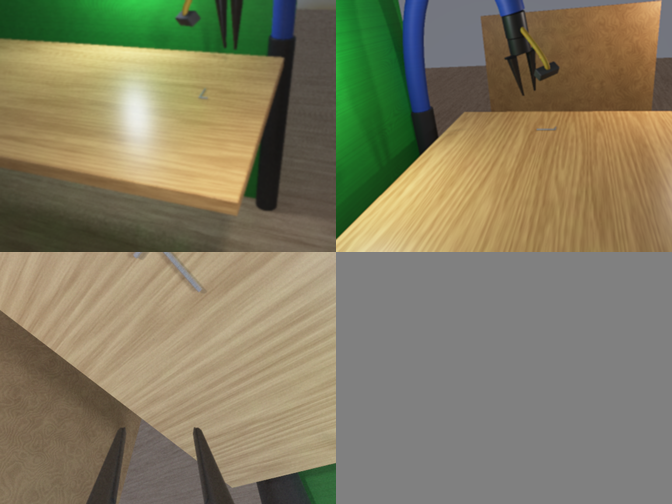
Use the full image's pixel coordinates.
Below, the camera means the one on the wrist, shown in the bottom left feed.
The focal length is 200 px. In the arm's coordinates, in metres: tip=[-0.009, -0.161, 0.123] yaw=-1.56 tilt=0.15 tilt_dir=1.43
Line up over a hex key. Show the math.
Hex key: at (168, 255)
Going straight down, the gripper lands at: (173, 347)
Error right in the image: about -0.006 m
Error up in the image: about 0.083 m
Image right, in the arm's axes = (cos(yaw), sin(yaw)) = (cos(-1.56), sin(-1.56)) = (0.011, -1.000)
Image up, in the arm's axes = (-sin(yaw), cos(yaw)) = (1.000, 0.011)
Move = error right * image right + error up * image up = -0.006 * (0.011, -1.000) + 0.083 * (1.000, 0.011) = (0.083, 0.007) m
Target = tip + move = (-0.009, -0.161) + (0.083, 0.007) = (0.074, -0.154) m
Distance to move = sqrt(0.083^2 + 0.007^2) = 0.083 m
Lined up to begin with (within 0.02 m)? 0.083 >= 0.02, so no
